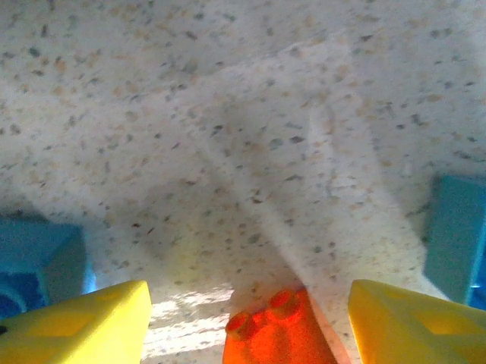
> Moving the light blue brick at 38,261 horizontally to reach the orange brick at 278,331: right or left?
right
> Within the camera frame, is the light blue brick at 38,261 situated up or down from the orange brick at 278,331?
up
